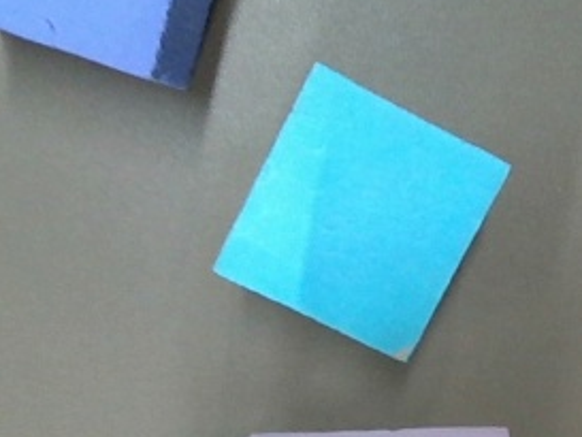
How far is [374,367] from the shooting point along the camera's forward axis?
281 millimetres

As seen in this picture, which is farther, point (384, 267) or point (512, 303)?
point (512, 303)

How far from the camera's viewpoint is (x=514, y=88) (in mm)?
271

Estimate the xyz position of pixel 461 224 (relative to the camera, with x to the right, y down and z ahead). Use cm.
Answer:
(4.6, 0.2, 21.9)

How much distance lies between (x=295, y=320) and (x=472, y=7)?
0.118 metres

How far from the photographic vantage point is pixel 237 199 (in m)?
0.278

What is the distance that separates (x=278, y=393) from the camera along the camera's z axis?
28.3cm

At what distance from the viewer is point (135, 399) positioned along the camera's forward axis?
28.6 cm

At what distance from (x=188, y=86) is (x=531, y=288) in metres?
0.131

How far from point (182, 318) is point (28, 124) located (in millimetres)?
78

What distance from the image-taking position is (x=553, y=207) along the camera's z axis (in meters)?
0.273

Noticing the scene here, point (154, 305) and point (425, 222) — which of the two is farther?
point (154, 305)

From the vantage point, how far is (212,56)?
0.274 m

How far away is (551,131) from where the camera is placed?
27.1 cm

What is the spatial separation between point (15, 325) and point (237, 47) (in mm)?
117

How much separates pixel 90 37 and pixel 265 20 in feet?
0.230

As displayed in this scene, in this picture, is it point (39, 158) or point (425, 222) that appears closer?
point (425, 222)

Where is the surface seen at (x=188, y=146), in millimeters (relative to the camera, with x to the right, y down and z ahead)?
(-32, -23, 277)

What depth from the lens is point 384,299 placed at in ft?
0.726

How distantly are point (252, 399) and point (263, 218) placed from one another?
0.291 feet

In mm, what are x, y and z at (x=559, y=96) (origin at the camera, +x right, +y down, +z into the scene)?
(89, -41, 270)
